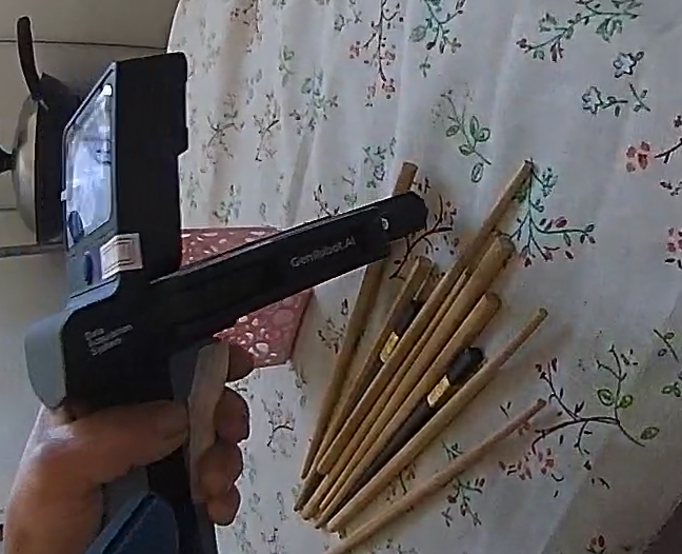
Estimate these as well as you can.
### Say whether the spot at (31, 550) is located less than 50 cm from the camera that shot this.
yes

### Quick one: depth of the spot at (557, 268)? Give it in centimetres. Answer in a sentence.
Relative to the camera, the spot at (557, 268) sits at a depth of 23.8 cm.

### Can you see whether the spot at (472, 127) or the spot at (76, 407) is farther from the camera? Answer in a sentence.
Comparing the spot at (76, 407) and the spot at (472, 127), the more distant object is the spot at (472, 127).

